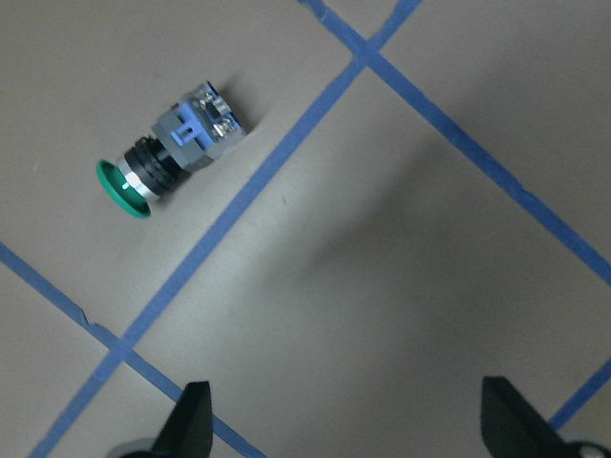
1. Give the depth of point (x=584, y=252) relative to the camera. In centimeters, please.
Approx. 26.9 cm.
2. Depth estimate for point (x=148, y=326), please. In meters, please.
Approx. 0.281 m.
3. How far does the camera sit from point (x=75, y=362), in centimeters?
Approx. 28.5 cm.
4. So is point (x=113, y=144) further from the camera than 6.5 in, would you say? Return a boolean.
True
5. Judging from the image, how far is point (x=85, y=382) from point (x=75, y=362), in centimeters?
Approx. 1.5 cm.
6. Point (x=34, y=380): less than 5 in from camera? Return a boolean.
False
